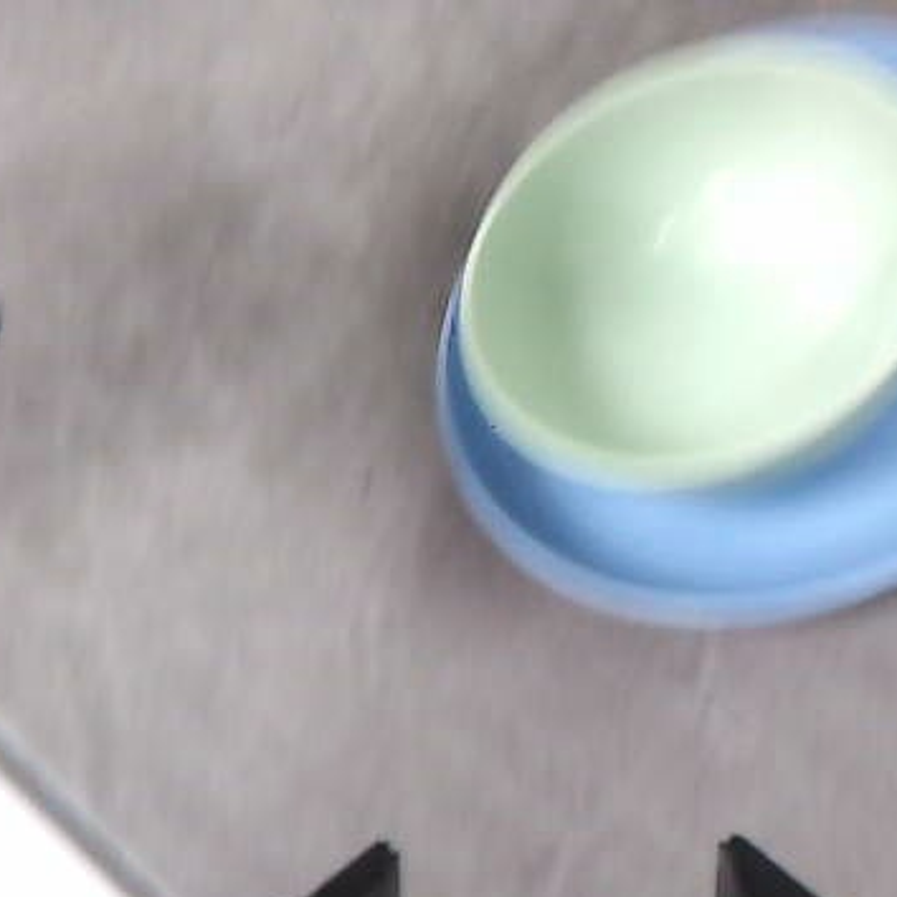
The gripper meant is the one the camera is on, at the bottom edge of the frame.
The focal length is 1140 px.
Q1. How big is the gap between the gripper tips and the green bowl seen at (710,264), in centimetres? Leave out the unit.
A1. 27.9

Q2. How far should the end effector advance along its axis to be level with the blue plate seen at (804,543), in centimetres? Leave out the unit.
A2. 20.3

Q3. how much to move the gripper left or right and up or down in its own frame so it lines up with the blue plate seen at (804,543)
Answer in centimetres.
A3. right by 7.1 and down by 2.9

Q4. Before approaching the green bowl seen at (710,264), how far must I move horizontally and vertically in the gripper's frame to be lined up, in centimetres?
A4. right by 5.0 and up by 4.2

